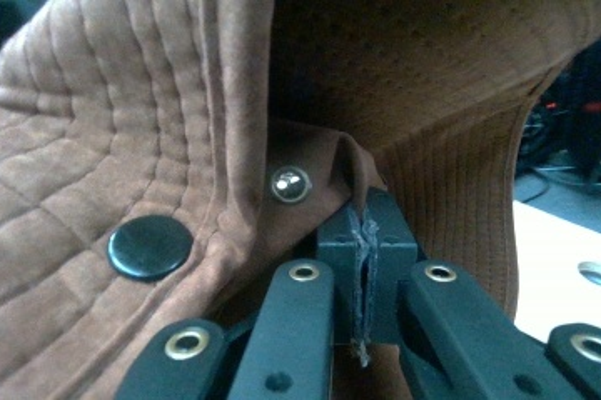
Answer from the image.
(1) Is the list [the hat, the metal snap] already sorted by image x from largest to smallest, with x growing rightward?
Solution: No
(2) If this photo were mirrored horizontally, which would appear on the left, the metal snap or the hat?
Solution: The metal snap
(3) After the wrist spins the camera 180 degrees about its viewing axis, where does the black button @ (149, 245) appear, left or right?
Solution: Right
